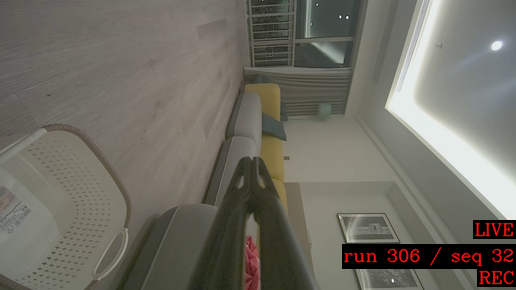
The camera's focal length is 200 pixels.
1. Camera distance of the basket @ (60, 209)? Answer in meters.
0.44 metres
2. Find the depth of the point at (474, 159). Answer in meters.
2.23 metres
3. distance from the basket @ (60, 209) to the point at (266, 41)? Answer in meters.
4.33 metres
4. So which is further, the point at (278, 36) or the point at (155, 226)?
The point at (278, 36)
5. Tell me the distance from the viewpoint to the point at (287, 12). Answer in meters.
3.81 metres
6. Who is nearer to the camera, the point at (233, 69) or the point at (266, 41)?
The point at (233, 69)
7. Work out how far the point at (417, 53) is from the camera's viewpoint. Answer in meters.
3.08 metres
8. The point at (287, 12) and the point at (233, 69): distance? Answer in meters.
1.95 metres
